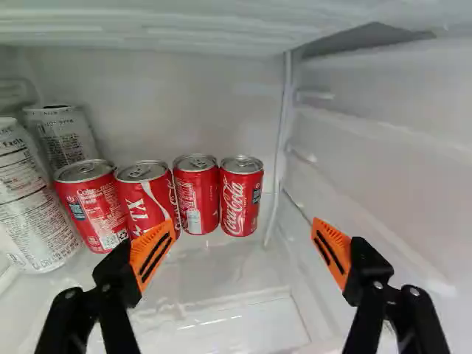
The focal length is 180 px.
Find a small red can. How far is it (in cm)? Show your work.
Location: (195, 169)
Edges: (177, 194), (218, 194)
Apparent size = 218 - 177 = 41 px
Physical size ≈ 5.1 cm
Distance = focal length × physical size / apparent size = 180 × 5.1 / 41 = 22.4 cm
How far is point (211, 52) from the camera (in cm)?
23.1
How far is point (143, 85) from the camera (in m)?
0.245
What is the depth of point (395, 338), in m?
0.154
